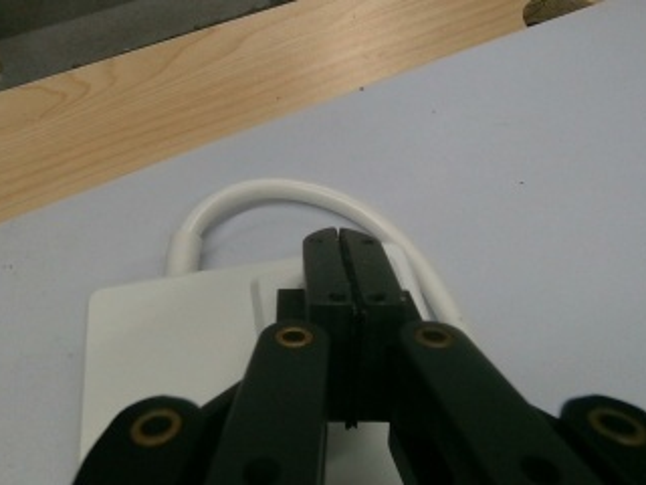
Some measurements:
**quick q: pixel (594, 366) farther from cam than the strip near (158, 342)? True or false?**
true

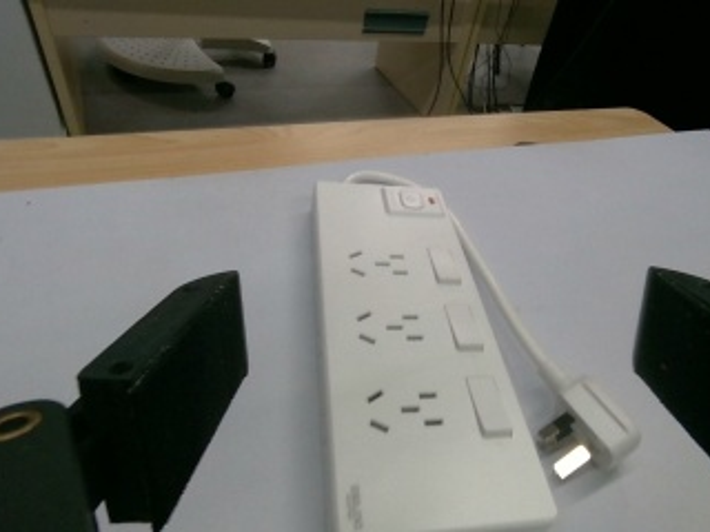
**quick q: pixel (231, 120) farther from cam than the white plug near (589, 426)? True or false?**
true

